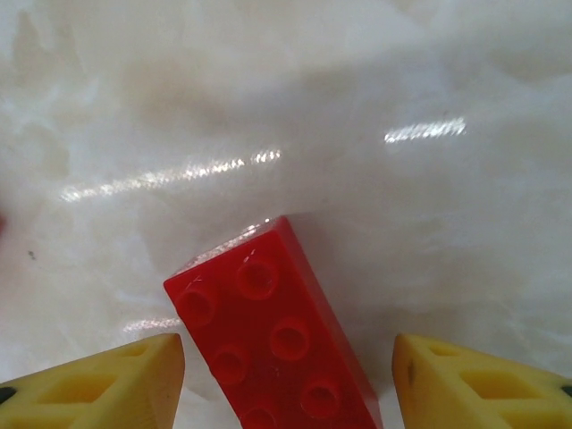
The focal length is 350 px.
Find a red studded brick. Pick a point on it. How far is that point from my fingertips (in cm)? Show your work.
Where the fingertips would meet: pixel (288, 351), depth ≈ 9.3 cm
Red studded brick: pixel (273, 343), depth ≈ 8.2 cm
Ahead = object depth - fingertip depth = 8.2 - 9.3 = -1.1 cm
Right of the fingertips ≈ -0.4 cm
Down from the fingertips ≈ -0.6 cm
Total distance = √(ahead² + right² + down²) = √((-1.1)² + (-0.4)² + (-0.6)²) = 1.3 cm
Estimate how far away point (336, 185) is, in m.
0.093
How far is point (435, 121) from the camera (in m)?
0.088
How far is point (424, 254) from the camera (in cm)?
9.4
